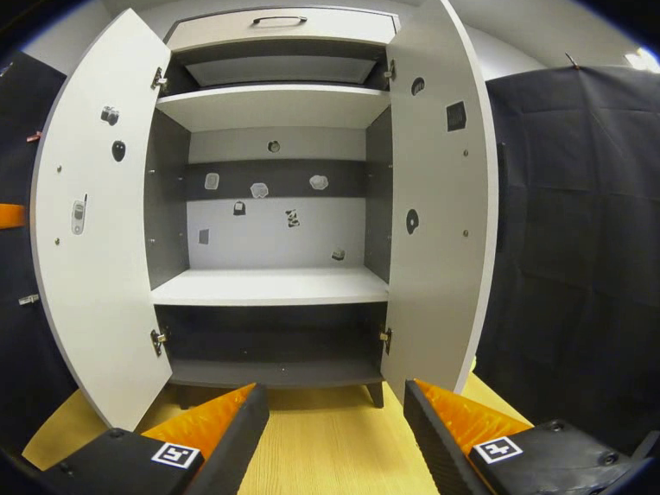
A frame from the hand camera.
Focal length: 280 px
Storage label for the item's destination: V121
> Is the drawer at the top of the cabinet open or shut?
The top drawer is shut.
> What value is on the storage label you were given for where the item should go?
The storage label says V121.
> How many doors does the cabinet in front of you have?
The cabinet has two doors.
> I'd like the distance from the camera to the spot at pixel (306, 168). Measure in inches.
approximately 27.9 inches
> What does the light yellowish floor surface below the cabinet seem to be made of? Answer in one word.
Wood
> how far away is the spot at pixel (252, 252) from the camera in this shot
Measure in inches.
approximately 28.5 inches
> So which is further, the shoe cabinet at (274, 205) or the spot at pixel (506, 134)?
the spot at pixel (506, 134)
